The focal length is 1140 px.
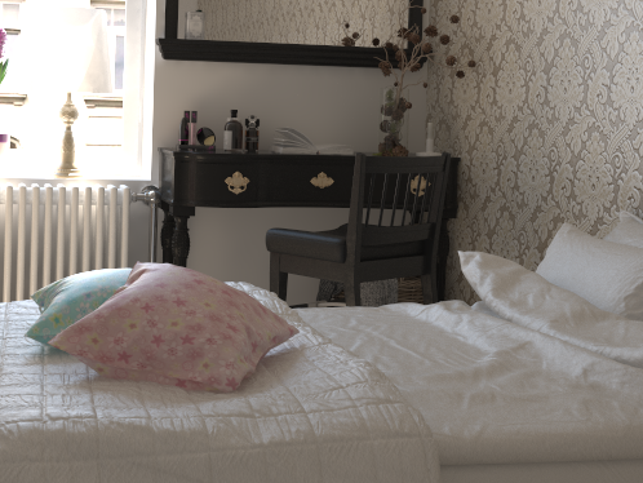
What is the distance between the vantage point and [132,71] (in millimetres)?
4537

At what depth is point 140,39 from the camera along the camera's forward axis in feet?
14.9

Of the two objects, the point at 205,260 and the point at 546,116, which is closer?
the point at 546,116

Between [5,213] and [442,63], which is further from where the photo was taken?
[442,63]

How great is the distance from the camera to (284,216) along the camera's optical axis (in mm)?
4551

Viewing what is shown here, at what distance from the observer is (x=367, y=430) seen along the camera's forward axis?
178 cm

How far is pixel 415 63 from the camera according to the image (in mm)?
4266

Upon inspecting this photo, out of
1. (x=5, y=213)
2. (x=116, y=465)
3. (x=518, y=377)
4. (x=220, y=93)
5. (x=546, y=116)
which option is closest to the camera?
(x=116, y=465)

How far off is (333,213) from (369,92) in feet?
1.67

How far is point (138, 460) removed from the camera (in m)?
1.69

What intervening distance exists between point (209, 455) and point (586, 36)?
222cm

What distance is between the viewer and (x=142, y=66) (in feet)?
15.0

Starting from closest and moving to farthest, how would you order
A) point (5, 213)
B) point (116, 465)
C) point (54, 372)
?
point (116, 465), point (54, 372), point (5, 213)

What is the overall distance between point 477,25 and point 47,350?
2.49 meters

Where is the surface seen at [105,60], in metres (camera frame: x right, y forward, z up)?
(-0.82, 4.26, 0.69)

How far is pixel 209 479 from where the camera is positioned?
1700 millimetres

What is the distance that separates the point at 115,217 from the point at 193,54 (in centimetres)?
70

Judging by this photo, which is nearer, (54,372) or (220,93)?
(54,372)

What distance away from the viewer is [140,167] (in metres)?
4.62

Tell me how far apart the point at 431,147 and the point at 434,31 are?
0.47 metres

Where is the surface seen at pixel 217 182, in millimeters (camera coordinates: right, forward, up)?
(-368, 4021, 208)

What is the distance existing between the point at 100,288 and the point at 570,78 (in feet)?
6.18

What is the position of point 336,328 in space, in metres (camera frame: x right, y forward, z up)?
(0.03, 2.70, -0.20)
